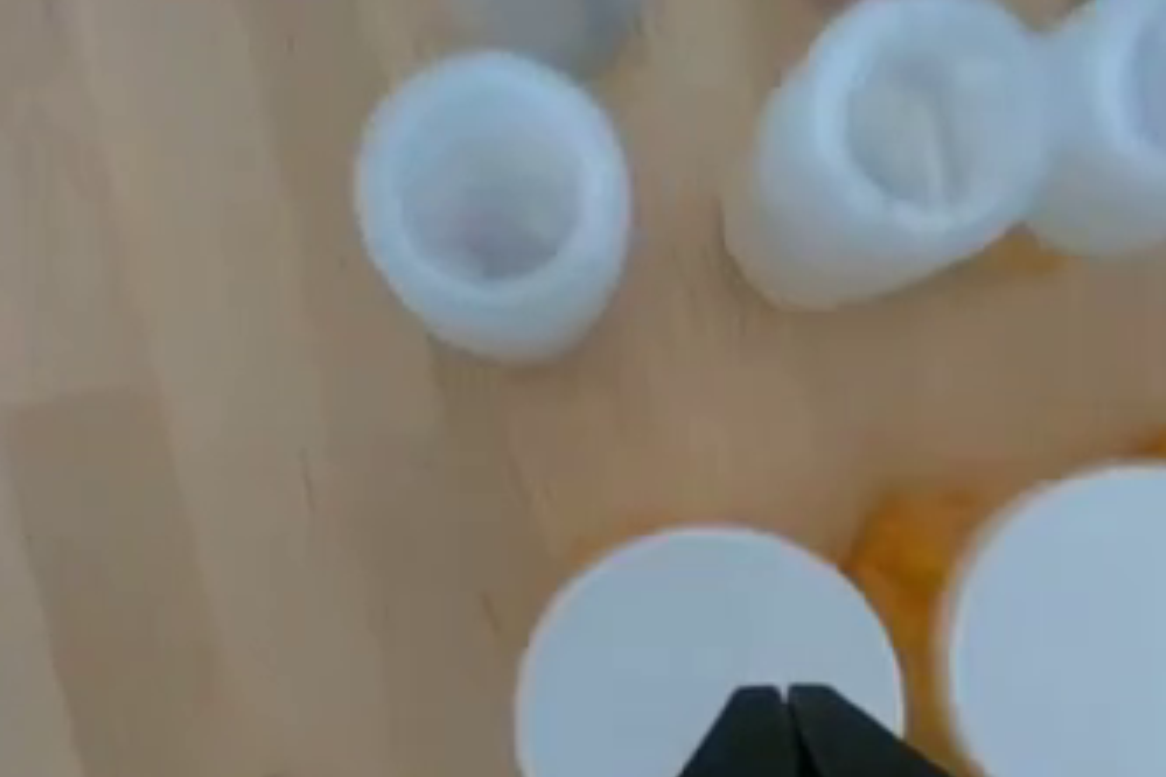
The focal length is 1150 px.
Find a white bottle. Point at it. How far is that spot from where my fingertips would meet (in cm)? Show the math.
Where the fingertips would meet: pixel (775, 742), depth ≈ 10.9 cm
White bottle: pixel (891, 176), depth ≈ 13.2 cm
Forward = object depth - fingertip depth = 13.2 - 10.9 = 2.3 cm
Right of the fingertips ≈ 1.6 cm
Down from the fingertips ≈ -6.2 cm
Straight-line distance = √(forward² + right² + down²) = √(2.3² + 1.6² + (-6.2)²) = 6.8 cm
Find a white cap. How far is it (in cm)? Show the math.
Pixel: (712, 614)
Edges: (518, 754), (856, 592)
Size in pixels = √((856 - 518)² + (754 - 592)²) = 375 px
Actual size ≈ 4.0 cm
Depth = focal length · actual size / size in pixels = 1150 · 4.0 / 375 = 12.3 cm
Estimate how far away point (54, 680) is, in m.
0.328
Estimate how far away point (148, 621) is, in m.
0.329
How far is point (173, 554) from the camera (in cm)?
32.7
